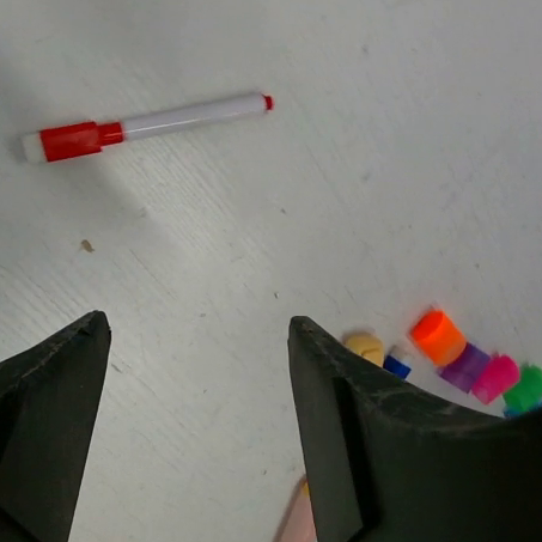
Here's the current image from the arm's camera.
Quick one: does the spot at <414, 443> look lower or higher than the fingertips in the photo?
The spot at <414, 443> is lower in the photo.
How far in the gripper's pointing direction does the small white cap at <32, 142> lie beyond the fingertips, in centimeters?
8.1 centimeters.
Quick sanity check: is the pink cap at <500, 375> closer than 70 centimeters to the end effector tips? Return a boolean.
True
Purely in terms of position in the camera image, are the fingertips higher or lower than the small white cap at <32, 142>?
In the camera image, the fingertips appear lower than the small white cap at <32, 142>.
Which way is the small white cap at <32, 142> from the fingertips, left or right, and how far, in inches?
Approximately 2.7 inches to the left.
